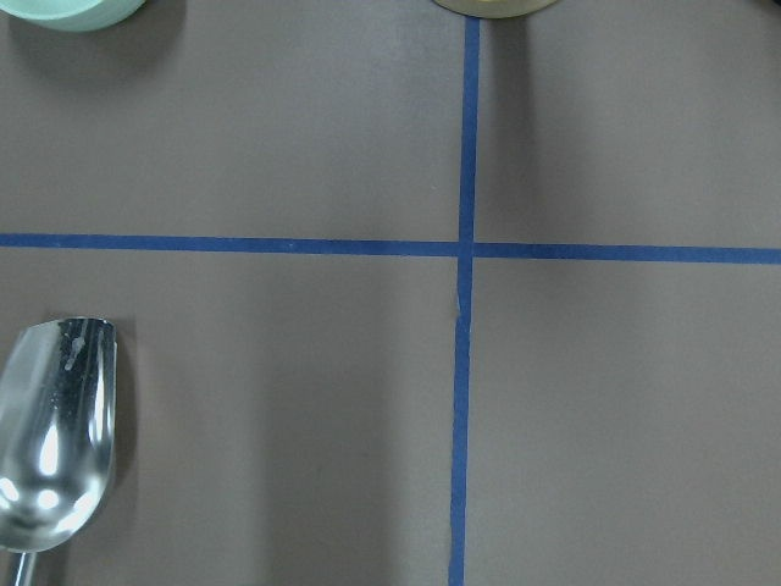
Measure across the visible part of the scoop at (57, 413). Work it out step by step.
Real size ≈ 14.5 cm
Edges: (57, 321), (57, 545)
Size in the image = 545 - 321 = 224 px
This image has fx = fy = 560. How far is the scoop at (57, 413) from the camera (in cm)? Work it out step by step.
Distance from the camera = focal length × real size / size in the image = 560 × 14.5 / 224 = 36.2 cm
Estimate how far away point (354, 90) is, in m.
0.387
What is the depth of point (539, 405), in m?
0.367
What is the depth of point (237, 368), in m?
0.386
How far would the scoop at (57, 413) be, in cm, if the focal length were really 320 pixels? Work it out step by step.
Distance from the camera = focal length × real size / size in the image = 320 × 14.5 / 224 = 20.7 cm
